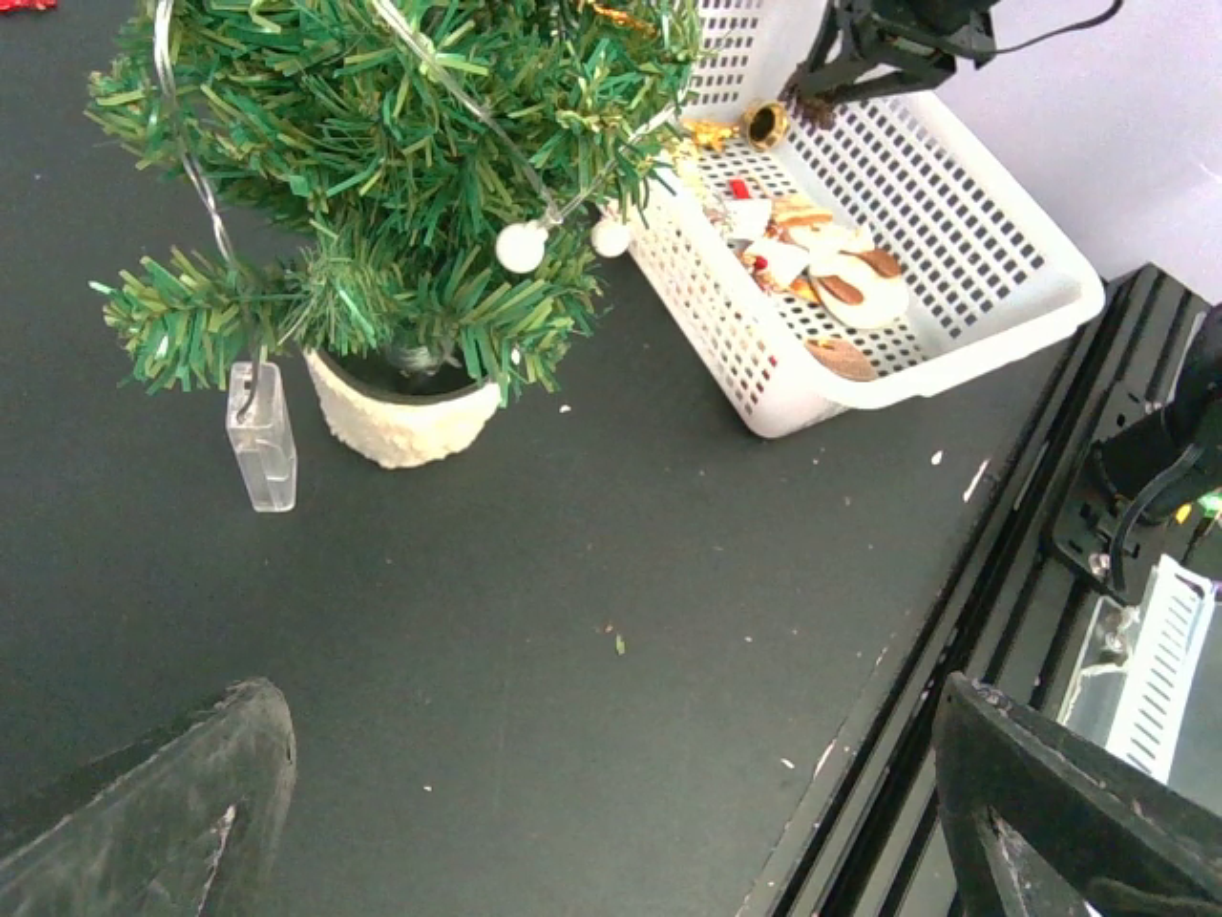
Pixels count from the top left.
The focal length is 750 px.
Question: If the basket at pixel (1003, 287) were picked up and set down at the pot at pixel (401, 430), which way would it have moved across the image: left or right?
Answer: left

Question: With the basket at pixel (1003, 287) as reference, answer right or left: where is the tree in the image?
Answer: left

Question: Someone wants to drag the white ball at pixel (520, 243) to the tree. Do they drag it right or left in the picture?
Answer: left

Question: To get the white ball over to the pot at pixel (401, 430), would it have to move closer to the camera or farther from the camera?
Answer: farther

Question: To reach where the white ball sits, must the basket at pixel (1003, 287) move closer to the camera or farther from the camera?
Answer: closer

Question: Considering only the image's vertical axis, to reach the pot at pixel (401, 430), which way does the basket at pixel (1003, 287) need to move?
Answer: down

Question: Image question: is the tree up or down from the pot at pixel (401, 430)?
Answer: up

